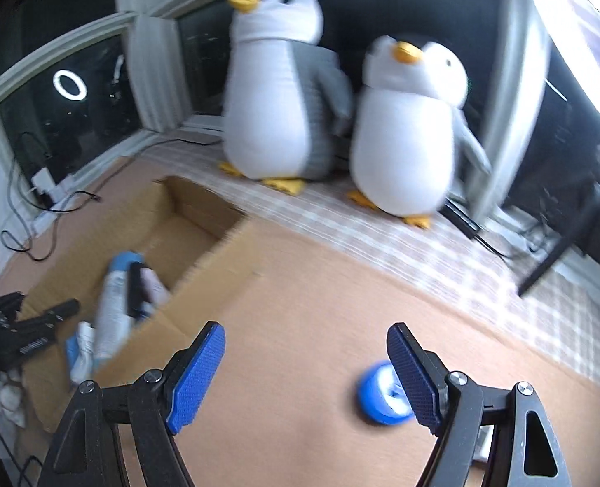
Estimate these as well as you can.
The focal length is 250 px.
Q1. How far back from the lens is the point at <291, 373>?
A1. Depth: 17.5 cm.

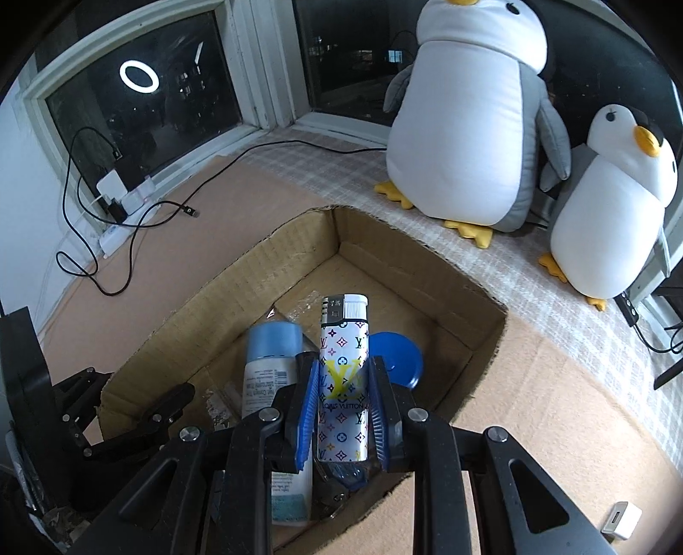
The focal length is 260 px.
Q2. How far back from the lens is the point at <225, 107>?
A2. Depth: 41.9 cm.

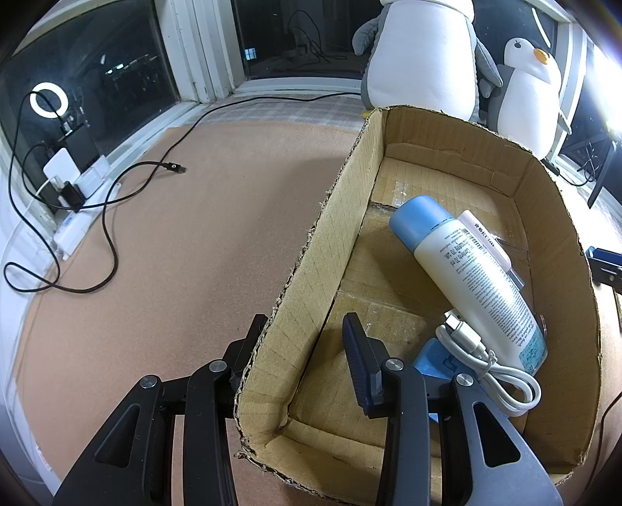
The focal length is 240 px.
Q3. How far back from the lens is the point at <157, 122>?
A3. Depth: 34.7 cm.

